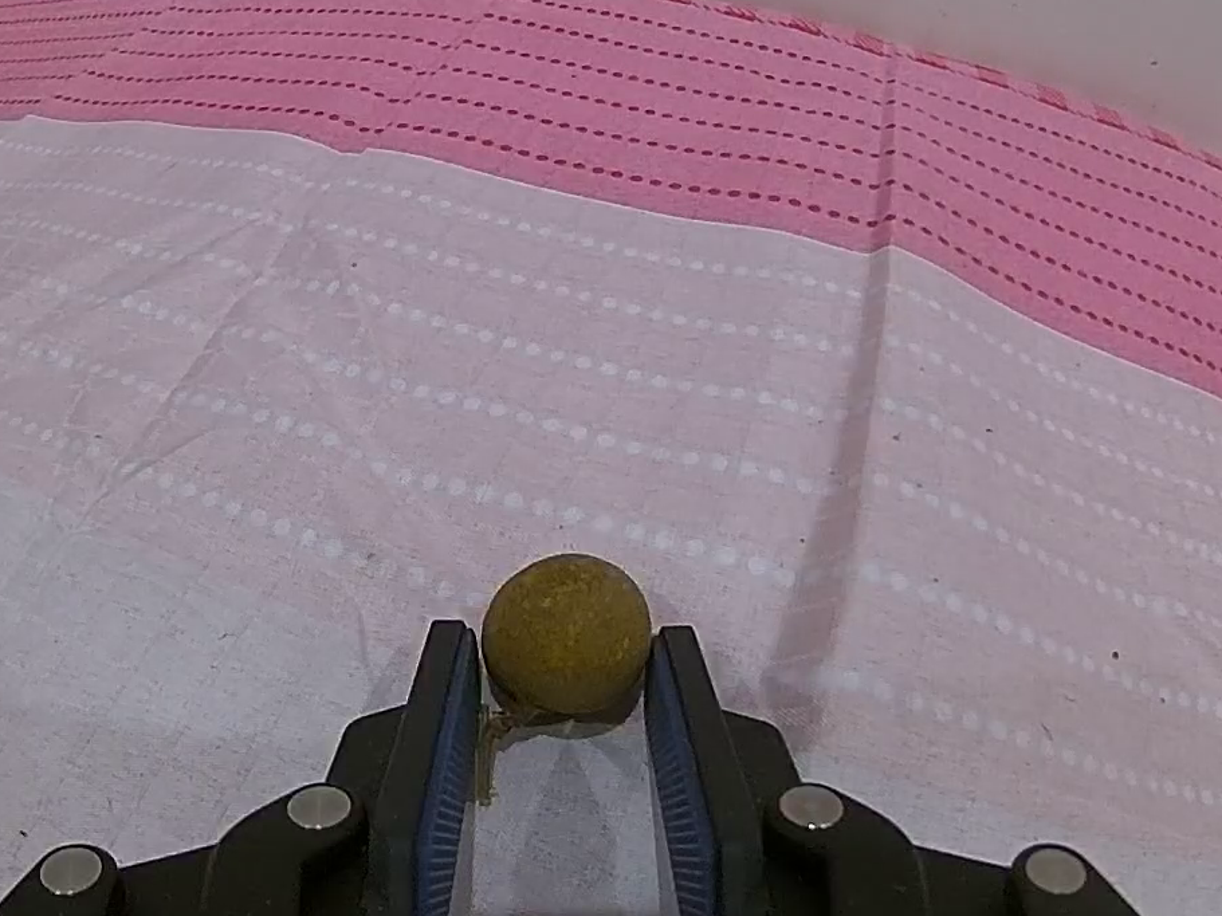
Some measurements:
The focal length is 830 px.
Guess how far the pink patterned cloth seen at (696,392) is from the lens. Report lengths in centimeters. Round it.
17cm
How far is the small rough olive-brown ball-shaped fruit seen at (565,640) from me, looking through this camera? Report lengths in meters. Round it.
0.11m
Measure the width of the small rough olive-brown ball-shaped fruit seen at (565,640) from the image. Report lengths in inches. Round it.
1in
